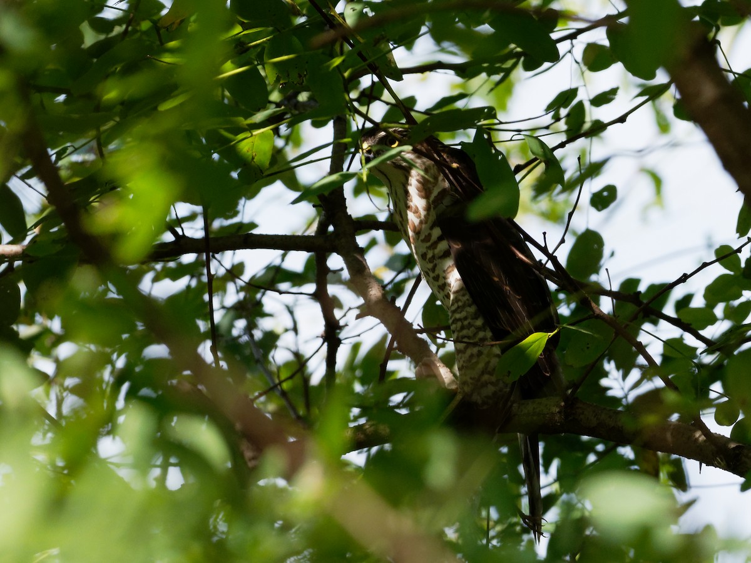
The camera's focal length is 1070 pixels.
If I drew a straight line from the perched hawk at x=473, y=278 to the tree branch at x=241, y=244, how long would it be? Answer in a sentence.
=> The actual distance between the perched hawk at x=473, y=278 and the tree branch at x=241, y=244 is close to 9.8 inches.
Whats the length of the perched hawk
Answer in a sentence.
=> Measured end to end, the perched hawk is approximately 17.9 inches.
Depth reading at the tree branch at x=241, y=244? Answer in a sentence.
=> Seen from the camera, the tree branch at x=241, y=244 lies at a depth of 43.2 inches.
